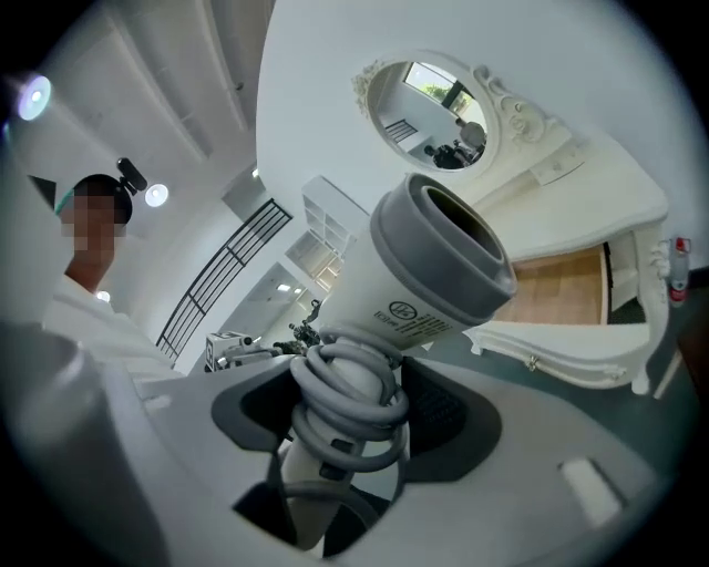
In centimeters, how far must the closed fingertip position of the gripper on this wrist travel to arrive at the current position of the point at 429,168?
94.0

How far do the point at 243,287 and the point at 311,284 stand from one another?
1.599m

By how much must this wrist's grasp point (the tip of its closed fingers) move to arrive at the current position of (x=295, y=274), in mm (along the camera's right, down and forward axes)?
(-1244, -130, 3370)

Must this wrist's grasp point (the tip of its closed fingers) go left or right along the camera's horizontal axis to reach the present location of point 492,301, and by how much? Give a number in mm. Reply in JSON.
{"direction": "right", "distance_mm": 74}

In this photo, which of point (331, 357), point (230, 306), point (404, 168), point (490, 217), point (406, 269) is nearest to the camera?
point (406, 269)

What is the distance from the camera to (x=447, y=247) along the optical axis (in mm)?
61

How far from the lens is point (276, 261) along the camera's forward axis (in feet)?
11.349

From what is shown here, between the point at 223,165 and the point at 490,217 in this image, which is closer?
the point at 490,217

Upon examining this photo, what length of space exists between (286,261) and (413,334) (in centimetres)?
371.7

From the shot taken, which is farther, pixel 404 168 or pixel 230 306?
pixel 230 306

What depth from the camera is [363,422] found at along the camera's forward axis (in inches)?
2.85

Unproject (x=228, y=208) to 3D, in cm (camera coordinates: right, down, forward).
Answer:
(-311.3, -172.4, 342.9)

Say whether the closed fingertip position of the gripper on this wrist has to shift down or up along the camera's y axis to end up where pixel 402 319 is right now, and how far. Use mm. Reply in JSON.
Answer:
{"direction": "up", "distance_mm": 31}

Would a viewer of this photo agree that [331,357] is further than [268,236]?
No

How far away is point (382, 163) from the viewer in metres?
0.888

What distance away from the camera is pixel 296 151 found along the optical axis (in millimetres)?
1389

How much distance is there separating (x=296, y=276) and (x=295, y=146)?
256.9cm

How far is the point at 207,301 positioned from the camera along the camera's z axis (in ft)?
10.539

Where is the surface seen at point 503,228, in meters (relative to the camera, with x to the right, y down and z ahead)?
(0.512, -0.167, 0.443)

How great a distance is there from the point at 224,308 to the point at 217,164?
3891mm

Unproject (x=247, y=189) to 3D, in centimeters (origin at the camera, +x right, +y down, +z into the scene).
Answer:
(-269.7, -224.2, 355.4)

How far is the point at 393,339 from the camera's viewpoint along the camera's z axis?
0.095 meters

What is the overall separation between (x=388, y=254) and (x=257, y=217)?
4.454 m

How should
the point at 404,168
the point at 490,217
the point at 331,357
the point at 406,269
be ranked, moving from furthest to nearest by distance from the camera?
the point at 404,168 → the point at 490,217 → the point at 331,357 → the point at 406,269

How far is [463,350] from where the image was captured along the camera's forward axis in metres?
1.074

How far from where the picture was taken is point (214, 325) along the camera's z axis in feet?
10.404

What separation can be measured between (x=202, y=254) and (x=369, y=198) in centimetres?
429.5
